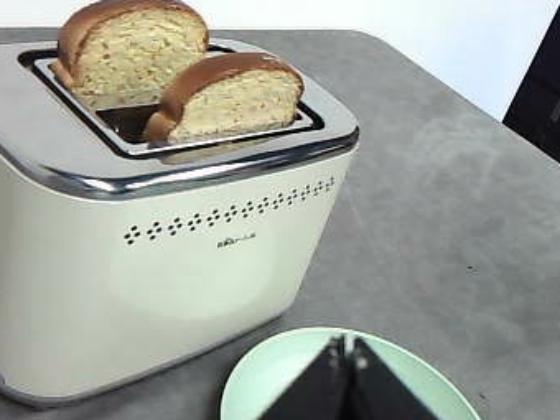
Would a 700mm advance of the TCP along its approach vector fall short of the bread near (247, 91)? no
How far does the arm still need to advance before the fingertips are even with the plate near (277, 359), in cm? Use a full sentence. Measured along the approach axis, the fingertips are short of the plate near (277, 359) by 36.0cm.
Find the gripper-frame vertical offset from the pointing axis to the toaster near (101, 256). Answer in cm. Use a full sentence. The up/down move of the end effector in its own frame that lines it up with the toaster near (101, 256) is 8.8cm down.
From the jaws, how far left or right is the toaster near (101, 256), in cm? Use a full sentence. The lateral shift required before the jaws line up with the toaster near (101, 256) is 12.9cm to the left.
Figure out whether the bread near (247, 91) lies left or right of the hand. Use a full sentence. With respect to the fingers, the bread near (247, 91) is located on the left.
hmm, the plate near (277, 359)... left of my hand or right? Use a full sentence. To line up with the plate near (277, 359), the gripper must shift left.
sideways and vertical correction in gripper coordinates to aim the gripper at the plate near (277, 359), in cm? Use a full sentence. The sideways and vertical offset from the gripper's axis to the plate near (277, 359) is 5.0cm to the left and 22.1cm down.
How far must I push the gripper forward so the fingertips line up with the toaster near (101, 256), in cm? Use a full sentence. The approach depth from the fingertips to the toaster near (101, 256) is about 24.7cm.
